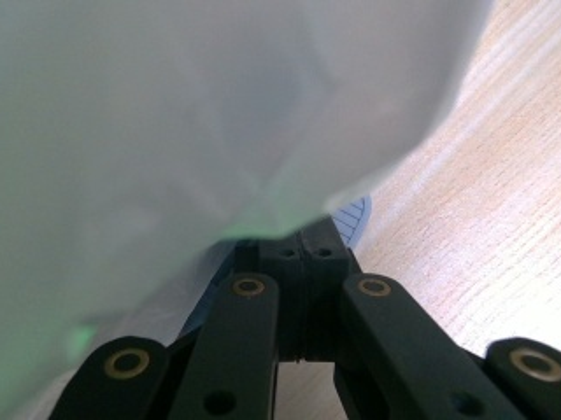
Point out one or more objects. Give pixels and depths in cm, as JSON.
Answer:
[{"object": "bag", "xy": [151, 123], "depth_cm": 12.8}]

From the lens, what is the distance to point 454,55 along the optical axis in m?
0.128

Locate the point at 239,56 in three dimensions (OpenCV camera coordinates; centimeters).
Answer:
(-1.5, -5.5, 13.7)

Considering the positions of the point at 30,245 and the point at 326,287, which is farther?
the point at 30,245

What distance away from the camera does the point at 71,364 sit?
10.8 cm

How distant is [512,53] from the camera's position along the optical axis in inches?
5.42

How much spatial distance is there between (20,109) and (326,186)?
10.2 cm

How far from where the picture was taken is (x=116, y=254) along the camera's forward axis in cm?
11.3

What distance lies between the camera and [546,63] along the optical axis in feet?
0.440

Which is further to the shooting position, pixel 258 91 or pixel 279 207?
pixel 258 91

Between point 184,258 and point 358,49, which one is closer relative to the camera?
point 184,258

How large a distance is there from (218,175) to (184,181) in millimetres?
11

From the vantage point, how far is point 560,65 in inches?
5.24

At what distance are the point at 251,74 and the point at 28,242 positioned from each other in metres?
0.093

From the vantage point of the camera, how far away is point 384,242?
0.392ft

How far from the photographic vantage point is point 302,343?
0.076 m

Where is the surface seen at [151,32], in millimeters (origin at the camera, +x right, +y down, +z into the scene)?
(-46, -63, 132)

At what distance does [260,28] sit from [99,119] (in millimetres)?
65
